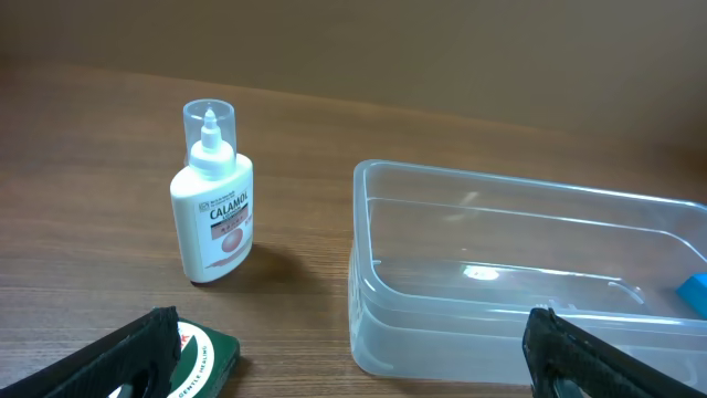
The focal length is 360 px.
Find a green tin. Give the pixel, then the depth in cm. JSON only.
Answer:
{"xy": [208, 356], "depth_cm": 21.1}

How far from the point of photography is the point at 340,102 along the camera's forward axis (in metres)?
0.59

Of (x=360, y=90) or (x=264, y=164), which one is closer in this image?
(x=264, y=164)

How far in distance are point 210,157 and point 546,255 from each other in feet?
0.96

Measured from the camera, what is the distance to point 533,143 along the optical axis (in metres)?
0.59

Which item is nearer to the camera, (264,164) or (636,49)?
(264,164)

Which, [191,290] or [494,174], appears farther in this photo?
[494,174]

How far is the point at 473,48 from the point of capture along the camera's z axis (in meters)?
0.55

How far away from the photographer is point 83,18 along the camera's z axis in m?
0.50

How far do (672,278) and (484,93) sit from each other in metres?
0.37

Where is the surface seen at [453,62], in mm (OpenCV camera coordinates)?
(157, -217, 565)

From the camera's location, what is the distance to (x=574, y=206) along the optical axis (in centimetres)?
28.4

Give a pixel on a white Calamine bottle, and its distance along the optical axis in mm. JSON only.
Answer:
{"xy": [215, 216], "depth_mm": 242}

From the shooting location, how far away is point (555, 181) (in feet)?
1.64

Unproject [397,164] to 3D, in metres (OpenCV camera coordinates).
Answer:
(0.031, -0.026, 0.261)

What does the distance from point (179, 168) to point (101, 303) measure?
172mm

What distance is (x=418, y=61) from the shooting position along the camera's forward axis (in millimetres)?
561

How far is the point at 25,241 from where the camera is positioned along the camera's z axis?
28.4 cm

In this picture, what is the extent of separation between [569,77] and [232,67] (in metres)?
0.55
